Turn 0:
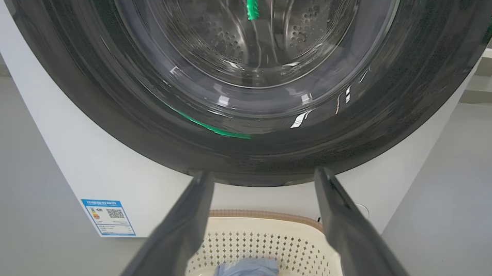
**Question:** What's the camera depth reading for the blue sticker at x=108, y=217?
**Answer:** 18.5 inches

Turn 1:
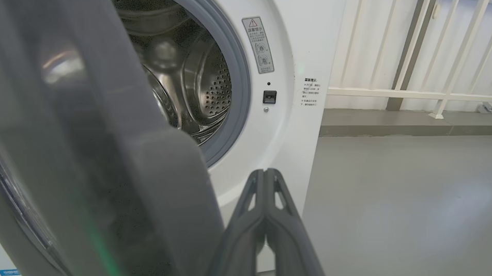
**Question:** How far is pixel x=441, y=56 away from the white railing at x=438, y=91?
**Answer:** 8.5 inches

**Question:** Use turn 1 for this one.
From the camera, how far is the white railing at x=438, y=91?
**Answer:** 55.5 inches

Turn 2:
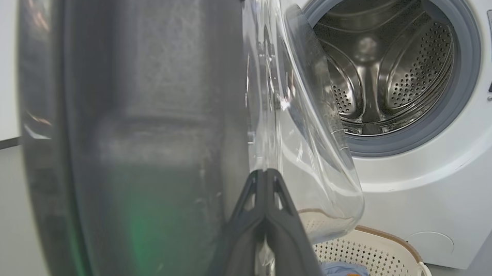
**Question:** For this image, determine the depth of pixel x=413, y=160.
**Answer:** 18.3 inches

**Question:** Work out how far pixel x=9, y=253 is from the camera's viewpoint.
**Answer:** 27.0 inches

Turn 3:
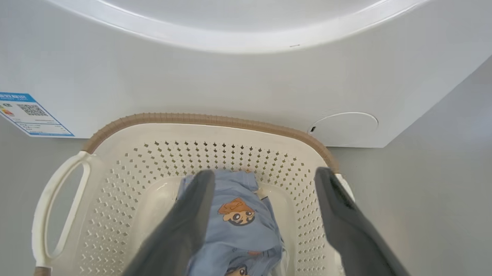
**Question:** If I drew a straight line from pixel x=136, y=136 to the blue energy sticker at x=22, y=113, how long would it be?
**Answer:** 5.8 inches

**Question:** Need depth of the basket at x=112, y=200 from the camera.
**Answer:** 12.6 inches

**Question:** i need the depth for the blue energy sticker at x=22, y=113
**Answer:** 13.0 inches

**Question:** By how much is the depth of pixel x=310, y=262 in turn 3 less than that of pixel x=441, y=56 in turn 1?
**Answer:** 39.5 inches

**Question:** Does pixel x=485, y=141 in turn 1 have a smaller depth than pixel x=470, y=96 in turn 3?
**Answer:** No

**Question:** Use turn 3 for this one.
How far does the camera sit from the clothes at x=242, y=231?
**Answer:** 11.5 inches

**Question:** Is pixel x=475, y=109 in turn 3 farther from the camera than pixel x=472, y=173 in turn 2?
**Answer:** Yes

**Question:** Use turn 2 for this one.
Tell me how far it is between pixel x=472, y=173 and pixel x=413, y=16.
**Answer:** 15.6 inches

